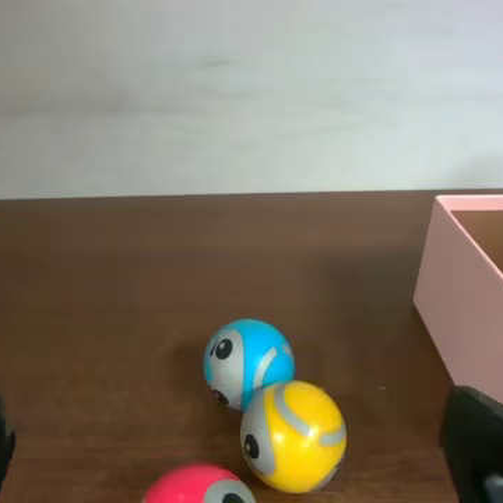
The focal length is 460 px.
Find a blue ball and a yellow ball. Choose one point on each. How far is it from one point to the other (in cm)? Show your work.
Blue ball: pixel (249, 358), depth ≈ 27.6 cm
Yellow ball: pixel (292, 421), depth ≈ 23.3 cm
Offset in the image plane ≈ 3.0 cm
Depth offset = 27.6 − 23.3 = 4.3 cm
Total distance = √(offset in the image plane² + depth offset²) = √(3.0² + 4.3²) = 5.2 cm
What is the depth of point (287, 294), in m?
0.42
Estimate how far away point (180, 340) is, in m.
0.37
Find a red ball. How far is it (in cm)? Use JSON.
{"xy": [196, 482], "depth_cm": 20.3}
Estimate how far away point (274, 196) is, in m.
0.61
